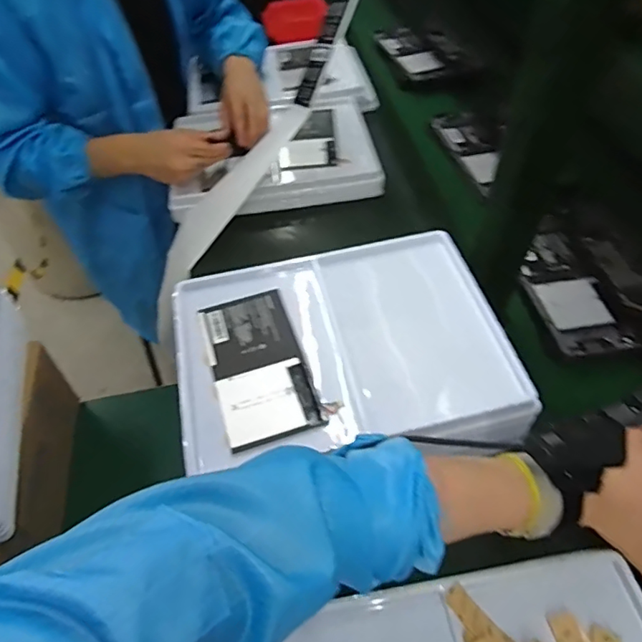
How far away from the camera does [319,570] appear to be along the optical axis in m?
0.288

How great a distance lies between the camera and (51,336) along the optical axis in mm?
1716

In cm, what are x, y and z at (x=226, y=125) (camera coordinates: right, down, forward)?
(-15.4, -32.0, 85.9)

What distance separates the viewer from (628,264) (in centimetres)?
68.8

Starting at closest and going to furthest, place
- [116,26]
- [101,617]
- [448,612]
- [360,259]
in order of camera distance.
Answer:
[101,617]
[448,612]
[360,259]
[116,26]

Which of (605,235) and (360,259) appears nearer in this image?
(360,259)

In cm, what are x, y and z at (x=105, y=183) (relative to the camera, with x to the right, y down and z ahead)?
(-35.6, -22.8, 86.8)

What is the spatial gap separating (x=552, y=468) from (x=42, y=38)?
0.773 m

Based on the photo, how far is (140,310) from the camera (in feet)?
3.670

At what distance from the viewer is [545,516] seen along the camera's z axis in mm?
398

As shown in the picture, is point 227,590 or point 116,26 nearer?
point 227,590

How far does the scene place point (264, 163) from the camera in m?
0.722

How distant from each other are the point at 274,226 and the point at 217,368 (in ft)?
1.180

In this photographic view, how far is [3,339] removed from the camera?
26.21 inches

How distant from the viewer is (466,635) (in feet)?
1.410

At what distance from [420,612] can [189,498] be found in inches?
10.24

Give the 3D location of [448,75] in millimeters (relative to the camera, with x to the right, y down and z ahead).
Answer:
(252, -486, 1040)

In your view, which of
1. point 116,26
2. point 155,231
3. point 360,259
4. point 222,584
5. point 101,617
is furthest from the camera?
point 155,231

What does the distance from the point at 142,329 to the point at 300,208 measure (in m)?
0.538

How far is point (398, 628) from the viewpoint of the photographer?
44.1 cm

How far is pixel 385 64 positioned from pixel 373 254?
2.145 feet

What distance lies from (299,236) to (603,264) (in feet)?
1.428

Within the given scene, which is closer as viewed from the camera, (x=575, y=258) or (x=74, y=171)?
(x=575, y=258)
